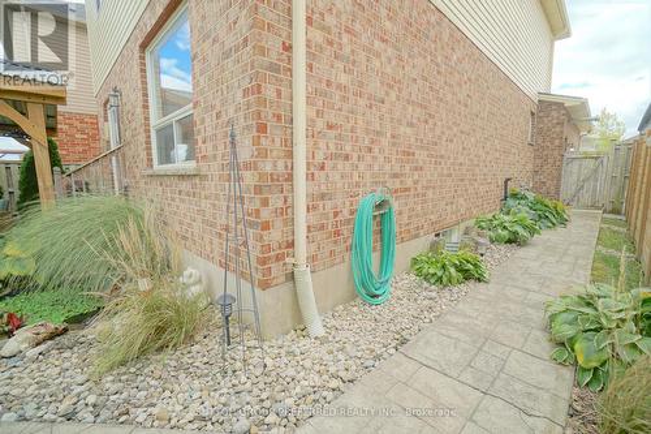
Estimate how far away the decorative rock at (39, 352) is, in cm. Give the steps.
Edges: (25, 358), (51, 343)
Real size ~ 21.9 cm
Size in the image = sqrt((51 - 25)**2 + (358 - 343)**2) = 30 px
Focal length ~ 300 px
Distance = focal length * real size / size in the image = 300 * 21.9 / 30 = 219.0 cm
